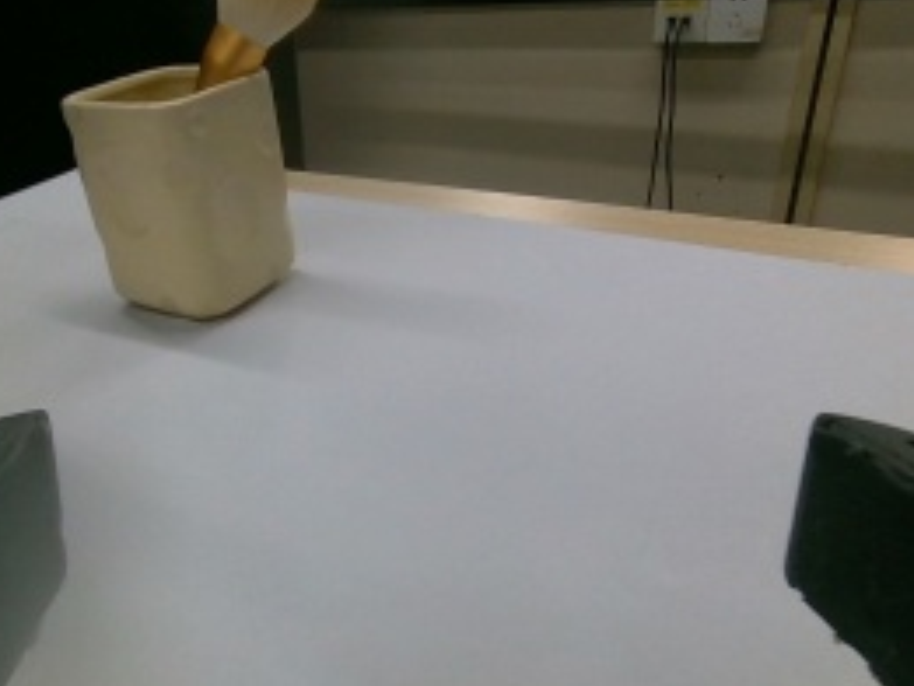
For a 0.048 metres opening, is the cup near [176, 148] narrow enough? Answer: no
Can you estimate how far the cup near [176, 148] is from the gold-handled makeup brush near [267, 19]? In meters, please. Just the number. Answer: 0.075
